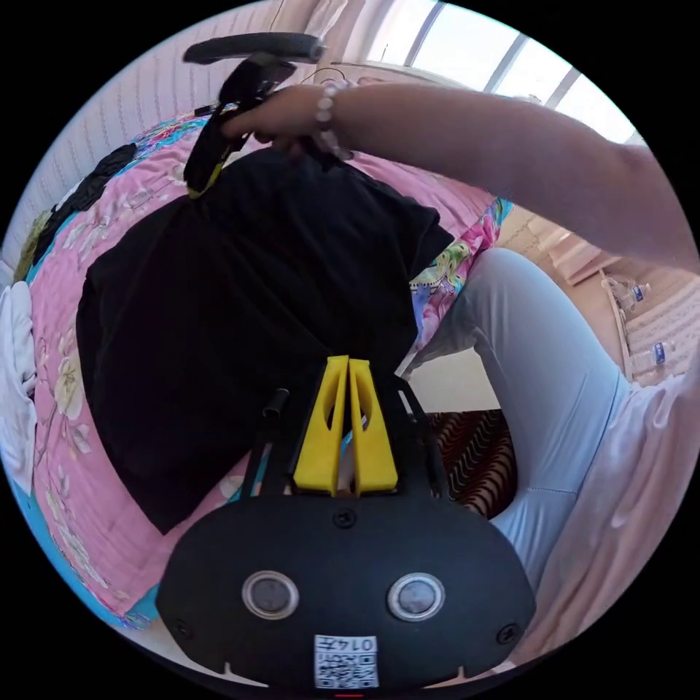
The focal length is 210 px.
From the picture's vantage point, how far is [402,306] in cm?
20.6

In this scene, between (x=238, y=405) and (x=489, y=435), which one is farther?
(x=489, y=435)

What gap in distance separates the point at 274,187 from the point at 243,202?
3.9cm

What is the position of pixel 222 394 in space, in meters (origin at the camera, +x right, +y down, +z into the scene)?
(-0.099, 0.029, 0.136)

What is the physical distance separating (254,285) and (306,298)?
0.154 feet

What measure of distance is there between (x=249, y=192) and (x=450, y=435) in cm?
51.3

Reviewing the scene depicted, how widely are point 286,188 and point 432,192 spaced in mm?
277

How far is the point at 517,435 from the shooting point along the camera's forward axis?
0.740 ft

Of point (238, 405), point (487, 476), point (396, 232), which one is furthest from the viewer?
point (487, 476)

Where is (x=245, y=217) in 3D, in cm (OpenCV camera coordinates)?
(-11.3, -14.5, 16.8)

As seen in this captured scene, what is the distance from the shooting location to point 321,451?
0.227 ft

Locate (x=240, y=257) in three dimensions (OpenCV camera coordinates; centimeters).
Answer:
(-10.2, -8.9, 15.7)

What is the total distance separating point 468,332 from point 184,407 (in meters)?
0.46

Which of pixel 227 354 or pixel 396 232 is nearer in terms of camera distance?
pixel 227 354

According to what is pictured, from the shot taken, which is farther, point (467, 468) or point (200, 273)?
point (467, 468)

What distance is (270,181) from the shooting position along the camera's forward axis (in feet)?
0.58

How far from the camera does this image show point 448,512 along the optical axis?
45 mm

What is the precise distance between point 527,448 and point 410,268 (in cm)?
28.2

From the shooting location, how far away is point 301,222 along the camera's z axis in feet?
0.57

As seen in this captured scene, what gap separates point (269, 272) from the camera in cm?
16.3

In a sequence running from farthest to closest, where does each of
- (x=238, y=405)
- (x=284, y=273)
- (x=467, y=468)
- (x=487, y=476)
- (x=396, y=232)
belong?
(x=467, y=468) > (x=487, y=476) > (x=396, y=232) > (x=284, y=273) > (x=238, y=405)

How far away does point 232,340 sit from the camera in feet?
0.47

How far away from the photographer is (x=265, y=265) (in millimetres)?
163
